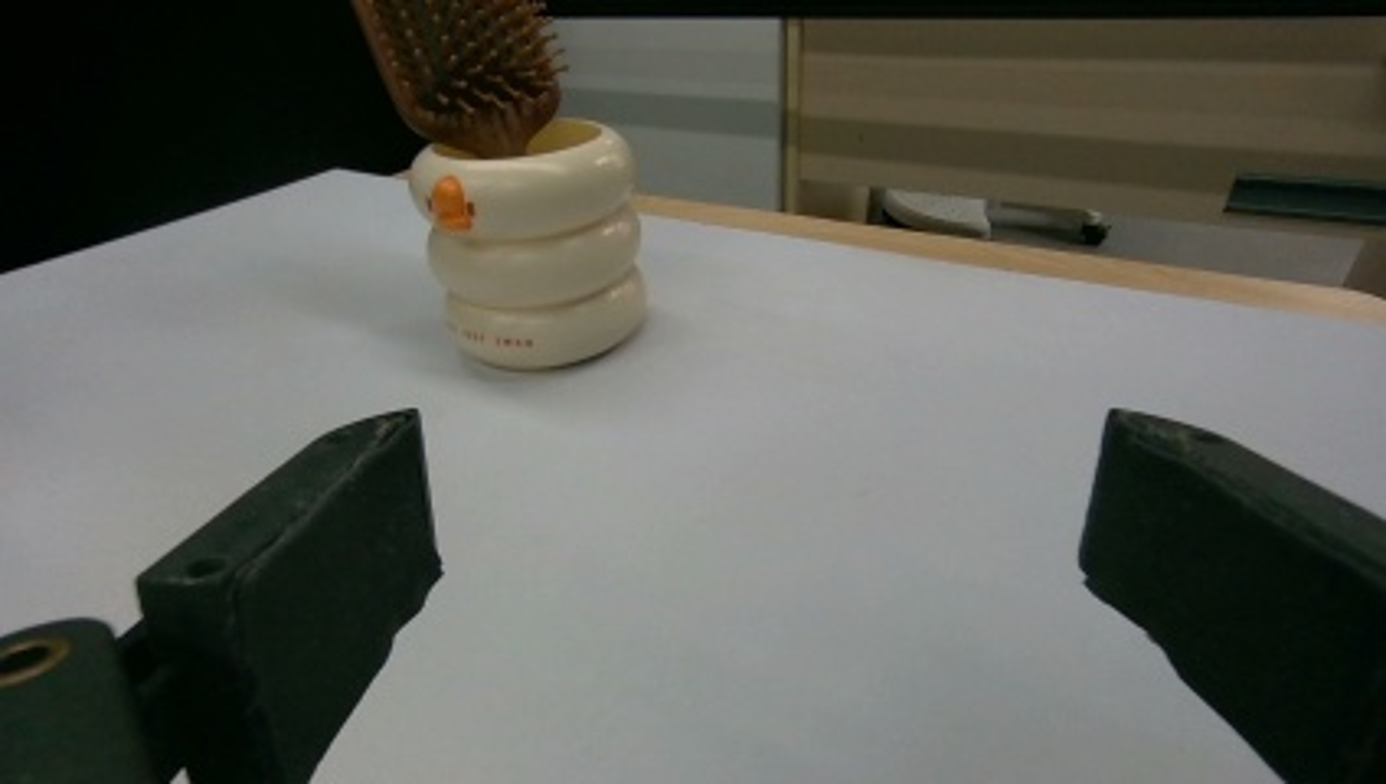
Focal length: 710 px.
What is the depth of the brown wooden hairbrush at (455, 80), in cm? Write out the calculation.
Real span ~ 7.7 cm
Edge pixels: (384, 80), (557, 80)
Span in the image = 557 - 384 = 173 px
Depth = focal length * real span / span in the image = 710 * 7.7 / 173 = 31.6 cm
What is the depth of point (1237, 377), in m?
0.304
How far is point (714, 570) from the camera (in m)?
0.231
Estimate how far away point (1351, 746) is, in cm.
6.3
